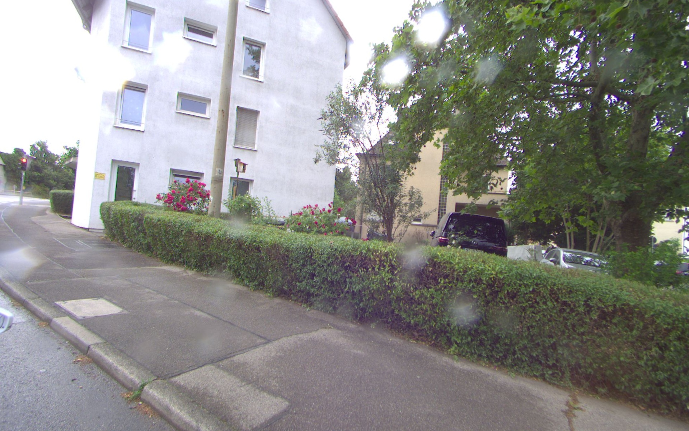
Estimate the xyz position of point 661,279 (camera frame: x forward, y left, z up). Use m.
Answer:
(4.58, -4.07, -0.67)

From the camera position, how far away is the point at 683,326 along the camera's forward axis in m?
2.89

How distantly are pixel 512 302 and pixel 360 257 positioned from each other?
1930 millimetres

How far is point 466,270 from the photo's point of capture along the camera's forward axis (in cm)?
381

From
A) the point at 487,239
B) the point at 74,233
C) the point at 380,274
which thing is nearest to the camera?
the point at 380,274

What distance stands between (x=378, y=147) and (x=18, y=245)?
8364 mm

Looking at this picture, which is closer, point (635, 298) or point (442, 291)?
point (635, 298)

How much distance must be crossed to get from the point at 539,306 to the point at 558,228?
71.8ft

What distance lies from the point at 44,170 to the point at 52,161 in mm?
3010

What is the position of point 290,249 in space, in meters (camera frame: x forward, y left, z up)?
(5.37, 0.85, -0.36)

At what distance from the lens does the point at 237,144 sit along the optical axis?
14.2m

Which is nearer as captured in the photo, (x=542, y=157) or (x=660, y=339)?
(x=660, y=339)

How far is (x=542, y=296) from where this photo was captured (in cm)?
343

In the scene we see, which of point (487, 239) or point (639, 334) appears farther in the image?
point (487, 239)

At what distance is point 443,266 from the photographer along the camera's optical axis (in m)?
4.04

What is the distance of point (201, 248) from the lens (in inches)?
271

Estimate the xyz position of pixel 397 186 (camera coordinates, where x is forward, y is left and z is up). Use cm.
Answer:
(667, -96, 70)

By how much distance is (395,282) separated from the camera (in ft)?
15.6

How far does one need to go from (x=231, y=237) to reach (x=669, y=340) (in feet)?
19.0

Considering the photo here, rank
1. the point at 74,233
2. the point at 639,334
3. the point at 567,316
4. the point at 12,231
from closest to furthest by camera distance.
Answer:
1. the point at 639,334
2. the point at 567,316
3. the point at 12,231
4. the point at 74,233

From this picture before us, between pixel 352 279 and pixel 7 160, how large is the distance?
72897 mm

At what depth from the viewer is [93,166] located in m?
12.3

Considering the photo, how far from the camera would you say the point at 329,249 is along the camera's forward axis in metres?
4.91
